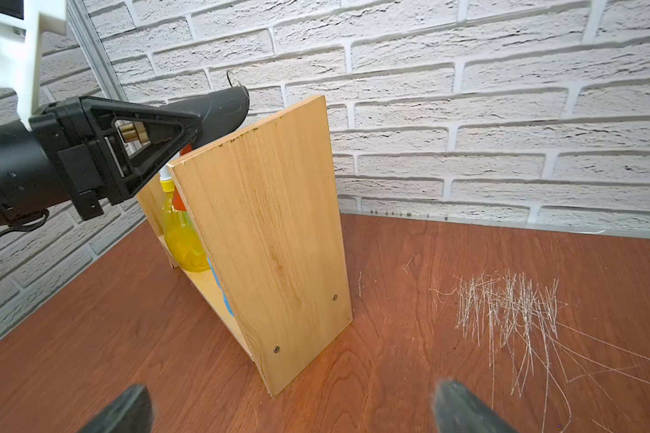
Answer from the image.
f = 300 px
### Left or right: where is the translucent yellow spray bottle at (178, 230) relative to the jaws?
I'm going with left.

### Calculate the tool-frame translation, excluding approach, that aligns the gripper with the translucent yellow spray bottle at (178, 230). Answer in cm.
To line the gripper up with the translucent yellow spray bottle at (178, 230) in its own frame, it should move 17.7 cm to the left and 11.1 cm down.

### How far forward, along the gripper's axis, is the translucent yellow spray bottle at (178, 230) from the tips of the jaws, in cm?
The translucent yellow spray bottle at (178, 230) is 33.4 cm ahead.

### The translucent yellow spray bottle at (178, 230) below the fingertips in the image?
No.

